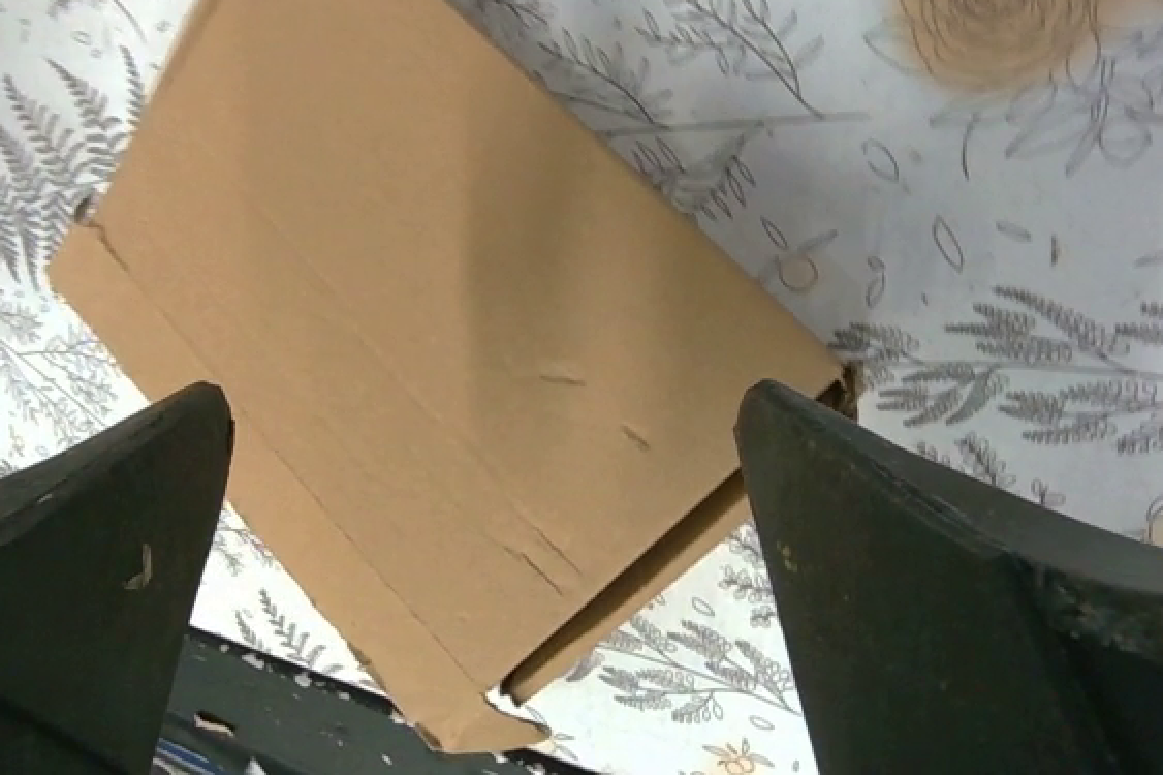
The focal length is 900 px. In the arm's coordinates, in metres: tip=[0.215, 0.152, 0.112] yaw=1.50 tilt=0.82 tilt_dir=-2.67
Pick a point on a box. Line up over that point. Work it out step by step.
Box: at (372, 246)
Where the gripper would land: (640, 310)
Error right in the picture ≈ -0.075 m
Error up in the picture ≈ 0.011 m
Picture right, in the arm's axes = (cos(yaw), sin(yaw)) = (cos(1.50), sin(1.50)) = (0.071, 0.997)
Picture up, in the arm's axes = (-sin(yaw), cos(yaw)) = (-0.997, 0.071)
Move = error right × picture right + error up × picture up = -0.075 × (0.071, 0.997) + 0.011 × (-0.997, 0.071) = (-0.016, -0.074) m
Target = tip + move = (0.215, 0.152) + (-0.016, -0.074) = (0.199, 0.078) m
Length of the move = √((-0.016)² + (-0.074)²) = 0.076 m
Already lined up (within 0.02 m)? 0.076 ≥ 0.02, so no
